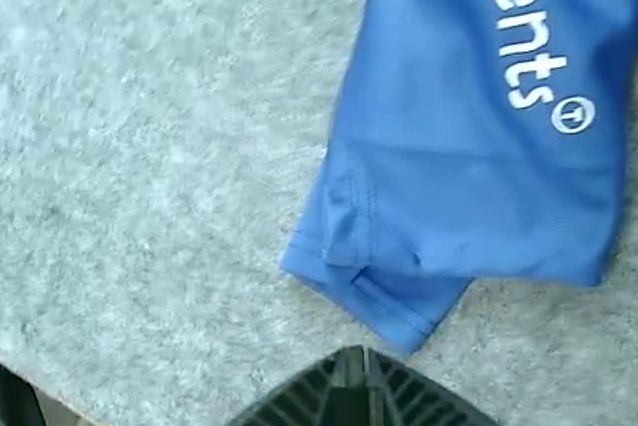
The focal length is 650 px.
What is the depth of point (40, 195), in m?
0.30
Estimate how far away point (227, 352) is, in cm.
28.6
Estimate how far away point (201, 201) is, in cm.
28.3
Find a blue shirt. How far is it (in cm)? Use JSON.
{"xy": [499, 152], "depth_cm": 23.3}
